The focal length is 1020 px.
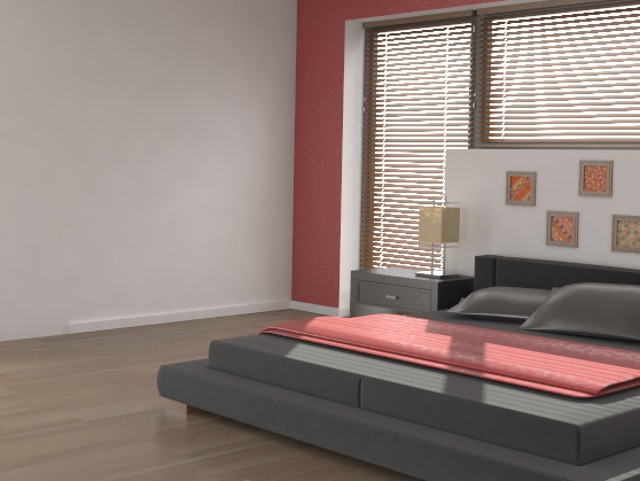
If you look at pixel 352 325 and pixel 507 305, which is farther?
pixel 507 305

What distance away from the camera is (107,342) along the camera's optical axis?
606 cm

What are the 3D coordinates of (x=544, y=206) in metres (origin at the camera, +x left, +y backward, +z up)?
(-1.29, -5.94, 0.20)

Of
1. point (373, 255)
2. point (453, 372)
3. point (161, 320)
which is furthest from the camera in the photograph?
point (373, 255)

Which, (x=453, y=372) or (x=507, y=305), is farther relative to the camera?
(x=507, y=305)

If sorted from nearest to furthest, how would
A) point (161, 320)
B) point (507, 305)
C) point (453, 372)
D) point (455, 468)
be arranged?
point (455, 468) < point (453, 372) < point (507, 305) < point (161, 320)

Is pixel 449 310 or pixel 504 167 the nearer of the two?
pixel 449 310

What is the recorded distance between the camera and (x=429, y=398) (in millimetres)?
3627

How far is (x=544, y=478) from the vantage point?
10.3ft

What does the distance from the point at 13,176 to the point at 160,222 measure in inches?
44.0

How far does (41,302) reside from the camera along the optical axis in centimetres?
618

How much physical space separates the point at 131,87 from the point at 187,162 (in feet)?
2.19

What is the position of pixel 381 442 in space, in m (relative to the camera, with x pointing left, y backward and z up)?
(-0.21, -3.58, -0.70)

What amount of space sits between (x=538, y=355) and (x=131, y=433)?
1656mm

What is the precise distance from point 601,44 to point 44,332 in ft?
12.3

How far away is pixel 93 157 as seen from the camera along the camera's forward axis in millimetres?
6358

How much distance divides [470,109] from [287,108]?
1482 mm

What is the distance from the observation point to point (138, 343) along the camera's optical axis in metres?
6.06

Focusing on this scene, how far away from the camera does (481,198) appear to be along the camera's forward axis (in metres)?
6.25

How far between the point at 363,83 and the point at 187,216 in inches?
63.1

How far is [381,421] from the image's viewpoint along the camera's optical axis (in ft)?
12.0

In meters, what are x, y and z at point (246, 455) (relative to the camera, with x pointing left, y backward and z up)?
(0.28, -3.86, -0.81)

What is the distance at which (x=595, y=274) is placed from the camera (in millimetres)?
5516
